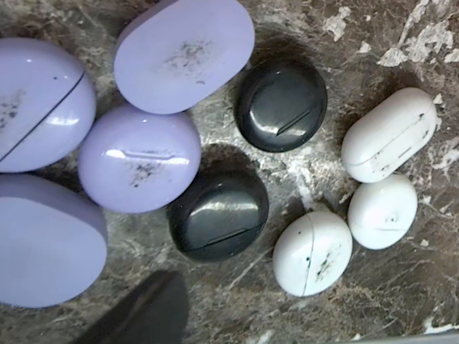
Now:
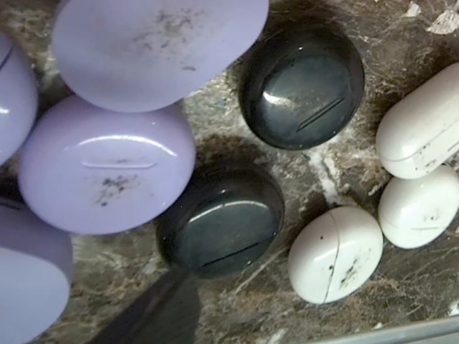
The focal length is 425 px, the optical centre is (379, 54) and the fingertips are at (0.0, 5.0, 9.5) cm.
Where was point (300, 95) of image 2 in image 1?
[278, 107]
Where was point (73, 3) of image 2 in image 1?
[129, 38]
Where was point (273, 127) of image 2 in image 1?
[258, 133]
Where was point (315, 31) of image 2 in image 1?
[289, 61]
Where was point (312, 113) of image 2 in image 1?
[287, 121]
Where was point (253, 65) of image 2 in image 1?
[243, 86]
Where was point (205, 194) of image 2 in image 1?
[207, 187]
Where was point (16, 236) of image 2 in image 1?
[75, 209]
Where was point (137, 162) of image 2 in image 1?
[161, 153]
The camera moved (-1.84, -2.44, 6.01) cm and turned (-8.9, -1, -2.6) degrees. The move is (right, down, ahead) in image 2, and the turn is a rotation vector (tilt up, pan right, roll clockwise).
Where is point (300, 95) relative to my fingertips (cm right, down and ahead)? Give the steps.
Match in image 1: (278, 107)
Lens distortion: small
With the camera's turn undone = (278, 107) rotated by (8.9, 1, 2.6) degrees = (286, 36)
Shift in y = 36 − 95 = -59 px
Pixels from centre = 36 − 54 = -18 px
Depth = (focal length × move down − pixels from centre × move ahead) / shift = (425 × (-2.44) − (-18) × 6.01) / (-59) = (-1037 − (-108.18)) / (-59) = -928.82 / (-59) = 15.7 cm
Right of the camera = (x − centre x) × depth / focal length = (300 − 379) × 15.7 / 425 = -2.9 cm
Down from the camera = (y − centre y) × depth / focal length = (95 − 54) × 15.7 / 425 = 1.5 cm
From the fingertips = (right, down, depth) − fingertips = (-2.9, 1.5, 15.7) − (0.0, 5.0, 9.5) = (-2.9, -3.5, 6.2) cm
If I closed now, would that point be between the fingertips? no
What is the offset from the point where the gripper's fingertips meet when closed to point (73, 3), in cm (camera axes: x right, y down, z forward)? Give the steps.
Match in image 1: (129, 38)
Lens distortion: small
With the camera's turn undone = (129, 38) rotated by (8.9, 1, 2.6) degrees = (136, -40)
Shift in x = 136 − 73 = 63 px
Pixels from centre = 136 − 379 = -243 px
Depth = (focal length × move right − pixels from centre × move ahead) / shift = (425 × (-1.84) − (-243) × 6.01) / 63 = (-782 − (-1460.43)) / 63 = 678.43 / 63 = 10.8 cm
Right of the camera = (x − centre x) × depth / focal length = (73 − 379) × 10.8 / 425 = -7.8 cm
Down from the camera = (y − centre y) × depth / focal length = (3 − 54) × 10.8 / 425 = -1.3 cm
From the fingertips = (right, down, depth) − fingertips = (-7.8, -1.3, 10.8) − (0.0, 5.0, 9.5) = (-7.8, -6.3, 1.3) cm
If I closed now, would that point be between the fingertips? no
